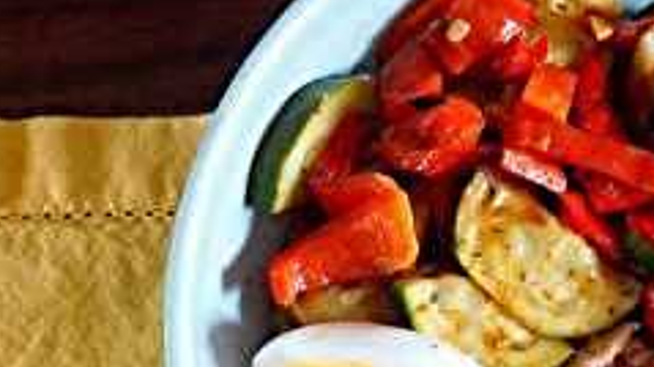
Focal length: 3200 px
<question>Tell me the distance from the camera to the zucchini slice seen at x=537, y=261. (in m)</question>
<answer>0.617</answer>
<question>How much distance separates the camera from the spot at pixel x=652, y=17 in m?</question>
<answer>0.625</answer>
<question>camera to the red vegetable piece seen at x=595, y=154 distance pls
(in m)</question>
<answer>0.612</answer>
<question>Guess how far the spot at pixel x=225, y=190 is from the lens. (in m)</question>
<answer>0.612</answer>
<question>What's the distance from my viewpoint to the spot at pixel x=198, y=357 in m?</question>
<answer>0.609</answer>
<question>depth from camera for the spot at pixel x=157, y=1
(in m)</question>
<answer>0.683</answer>
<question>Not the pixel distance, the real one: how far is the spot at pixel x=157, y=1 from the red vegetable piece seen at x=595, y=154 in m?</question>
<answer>0.118</answer>
